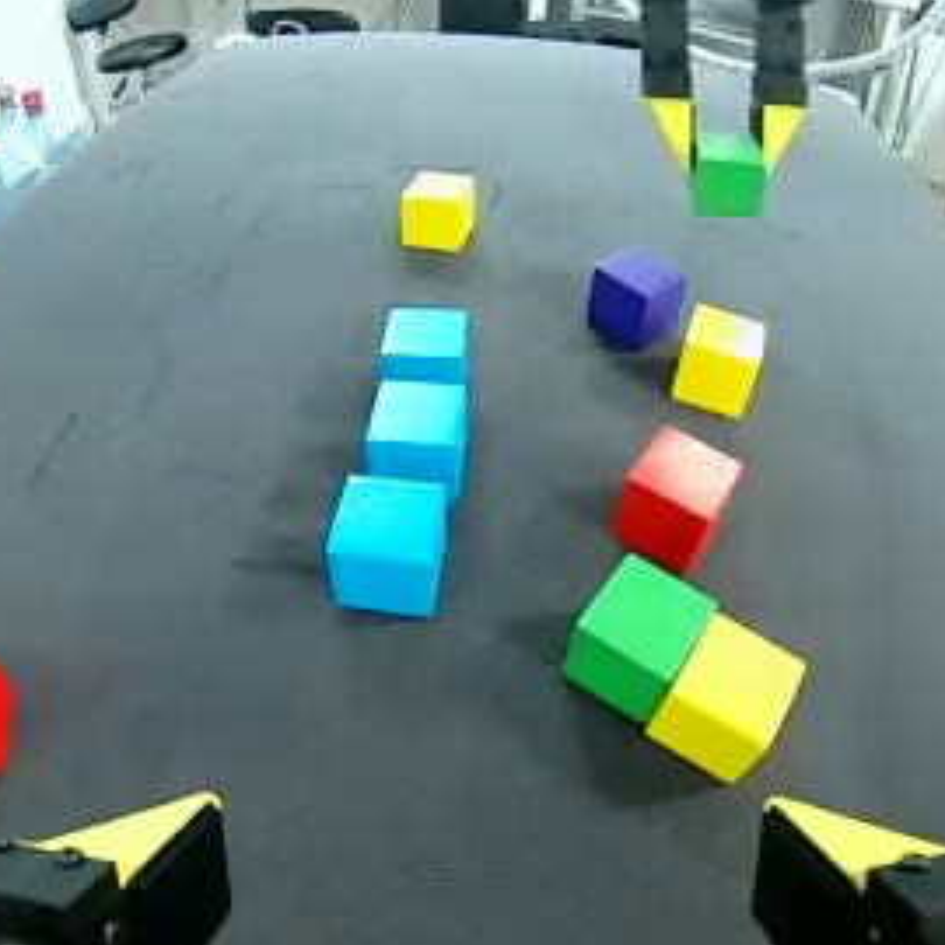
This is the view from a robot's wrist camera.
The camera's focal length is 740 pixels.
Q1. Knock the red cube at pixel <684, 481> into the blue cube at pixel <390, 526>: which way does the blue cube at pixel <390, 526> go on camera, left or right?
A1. left

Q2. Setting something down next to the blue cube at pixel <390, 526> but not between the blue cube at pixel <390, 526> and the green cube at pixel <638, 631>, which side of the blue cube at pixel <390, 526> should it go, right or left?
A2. left

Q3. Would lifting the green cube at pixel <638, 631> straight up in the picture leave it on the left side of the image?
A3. no

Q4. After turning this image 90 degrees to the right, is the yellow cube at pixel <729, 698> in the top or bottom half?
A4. bottom

